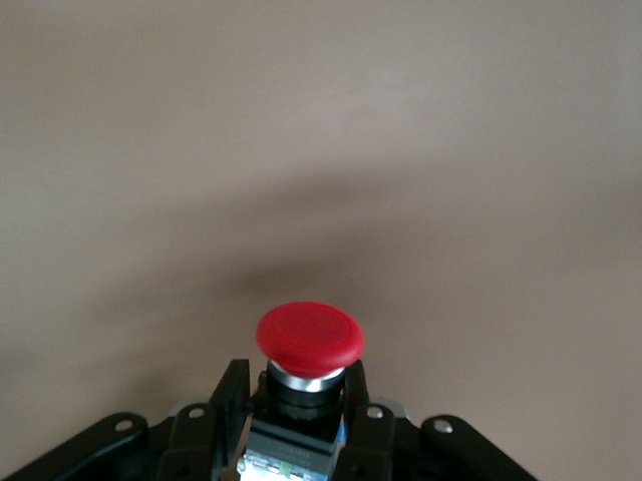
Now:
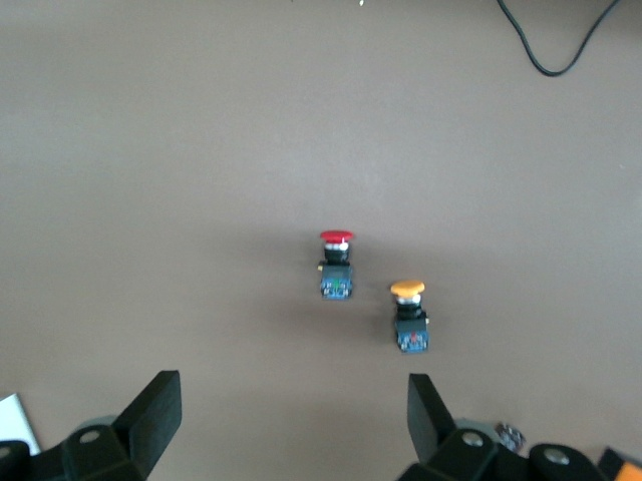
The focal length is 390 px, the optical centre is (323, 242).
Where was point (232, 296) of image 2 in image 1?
[512, 259]
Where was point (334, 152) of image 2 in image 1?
[612, 24]
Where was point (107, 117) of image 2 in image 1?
[288, 91]
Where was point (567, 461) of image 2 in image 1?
on the gripper
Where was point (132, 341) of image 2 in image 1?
[401, 354]
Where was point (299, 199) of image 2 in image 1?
[575, 107]
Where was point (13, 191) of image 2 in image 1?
[197, 232]
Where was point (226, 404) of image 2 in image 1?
[532, 385]
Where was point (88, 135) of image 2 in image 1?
[270, 125]
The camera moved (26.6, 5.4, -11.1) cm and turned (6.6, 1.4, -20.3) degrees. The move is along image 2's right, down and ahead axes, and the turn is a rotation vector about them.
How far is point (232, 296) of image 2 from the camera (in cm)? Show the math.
Same point in image 1: (512, 259)
Lens distortion: small
Without the rotation = (512, 259) rotated by (-6.6, -1.4, 20.3) degrees = (479, 367)
Disparity in x = 479 - 232 = 247 px
Pixels from centre = 479 - 323 = 156 px
Depth = (focal length × move right - pixels from centre × move ahead) / disparity = (390 × 26.6 - 156 × (-11.1)) / 247 = (10374 - (-1731.6)) / 247 = 12105.6 / 247 = 49.0 cm
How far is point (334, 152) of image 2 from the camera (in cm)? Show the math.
Same point in image 1: (612, 24)
Lens distortion: small
Without the rotation = (612, 24) rotated by (-6.6, -1.4, 20.3) degrees = (633, 185)
Disparity in x = 633 - 334 = 299 px
Pixels from centre = 633 - 323 = 310 px
Depth = (focal length × move right - pixels from centre × move ahead) / disparity = (390 × 26.6 - 310 × (-11.1)) / 299 = (10374 - (-3441)) / 299 = 13815 / 299 = 46.2 cm
